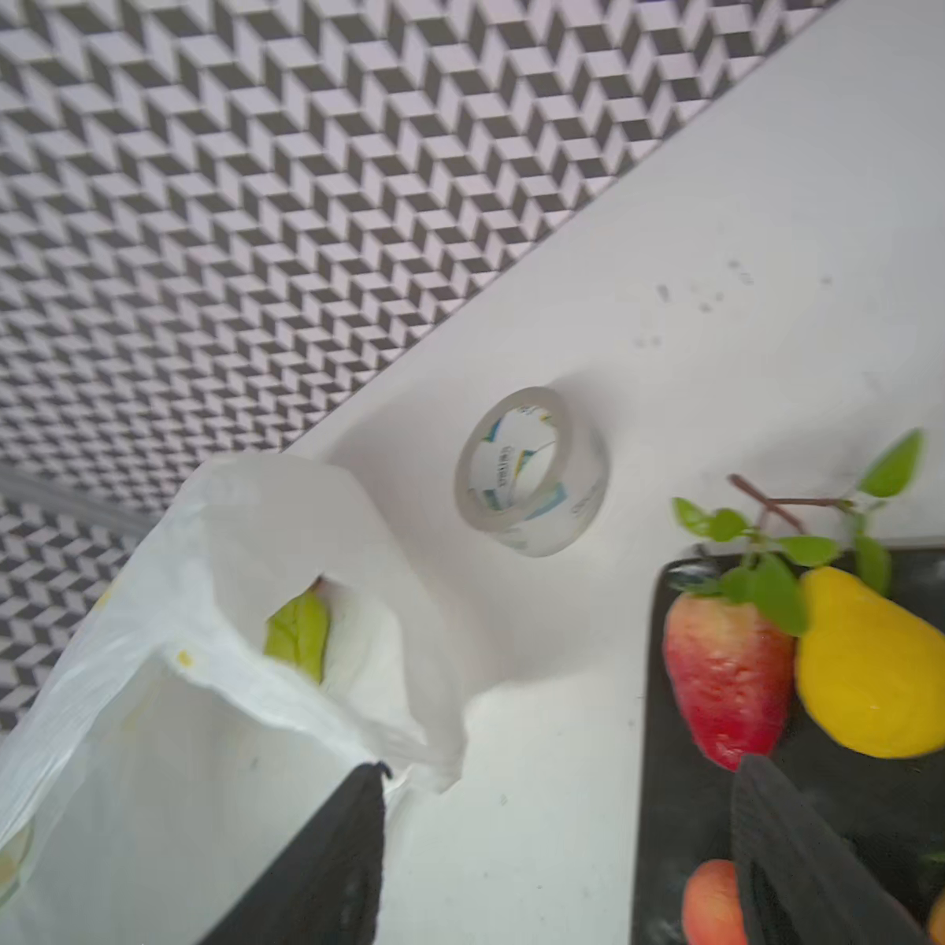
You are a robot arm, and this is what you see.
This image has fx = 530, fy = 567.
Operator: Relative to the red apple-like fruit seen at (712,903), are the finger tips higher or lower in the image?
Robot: Higher.
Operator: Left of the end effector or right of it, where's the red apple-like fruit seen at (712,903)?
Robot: Right.
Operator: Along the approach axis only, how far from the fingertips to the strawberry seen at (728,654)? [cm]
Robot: 9.9 centimetres.
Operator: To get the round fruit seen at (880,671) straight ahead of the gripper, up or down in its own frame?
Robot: Down.
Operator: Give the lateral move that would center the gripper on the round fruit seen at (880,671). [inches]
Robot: Right by 4.8 inches.
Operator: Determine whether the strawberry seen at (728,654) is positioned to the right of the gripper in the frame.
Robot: Yes.
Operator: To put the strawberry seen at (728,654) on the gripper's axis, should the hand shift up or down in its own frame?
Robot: Down.
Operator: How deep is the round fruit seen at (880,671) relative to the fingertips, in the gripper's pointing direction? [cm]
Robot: 6.8 centimetres.
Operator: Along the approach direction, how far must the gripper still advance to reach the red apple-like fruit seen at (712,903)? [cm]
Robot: 4.8 centimetres.
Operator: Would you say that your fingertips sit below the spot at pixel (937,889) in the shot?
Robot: No.
